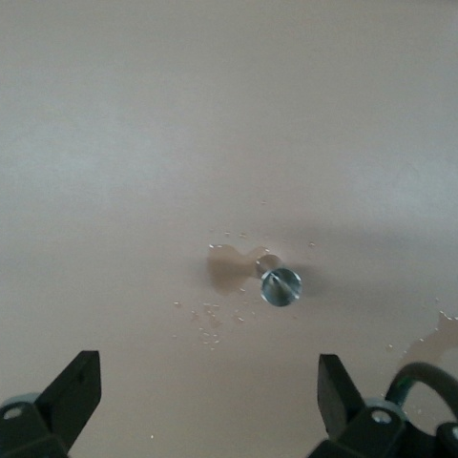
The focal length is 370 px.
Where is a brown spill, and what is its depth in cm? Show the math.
Location: (231, 267)
Edge pixels: (208, 268), (255, 271)
Size in the image = sqrt((255 - 208)^2 + (271 - 268)^2) = 47 px
Real size ≈ 7.0 cm
Distance = focal length * real size / size in the image = 370 * 7.0 / 47 = 55.1 cm
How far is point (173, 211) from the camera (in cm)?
53.9
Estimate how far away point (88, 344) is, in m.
0.556
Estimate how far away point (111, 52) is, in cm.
51.0
